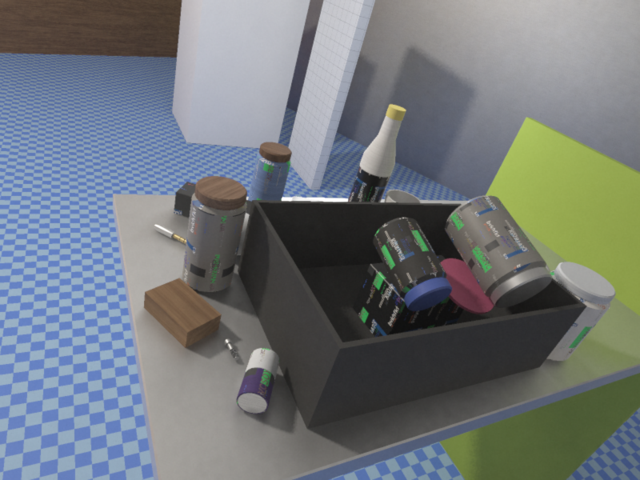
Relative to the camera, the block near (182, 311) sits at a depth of 507 mm.
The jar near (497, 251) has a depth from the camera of 558 mm.
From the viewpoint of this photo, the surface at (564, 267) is 632 mm away.
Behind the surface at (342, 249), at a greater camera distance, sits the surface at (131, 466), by 352 mm.
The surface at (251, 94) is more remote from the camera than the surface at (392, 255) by 2119 mm.
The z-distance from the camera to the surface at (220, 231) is 526 mm.
